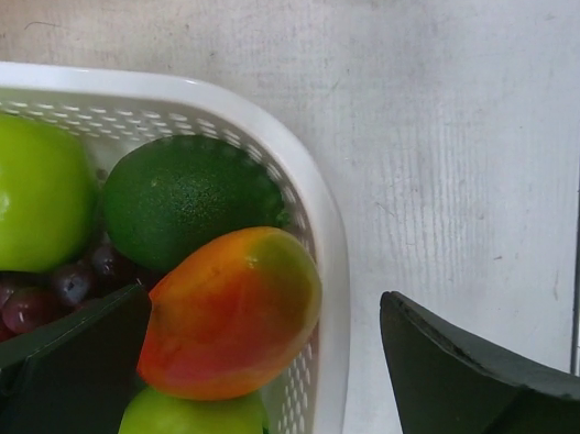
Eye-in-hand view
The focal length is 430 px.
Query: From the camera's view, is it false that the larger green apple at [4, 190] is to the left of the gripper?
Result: No
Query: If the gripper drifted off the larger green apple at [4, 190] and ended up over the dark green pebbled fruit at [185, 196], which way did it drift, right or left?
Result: Right
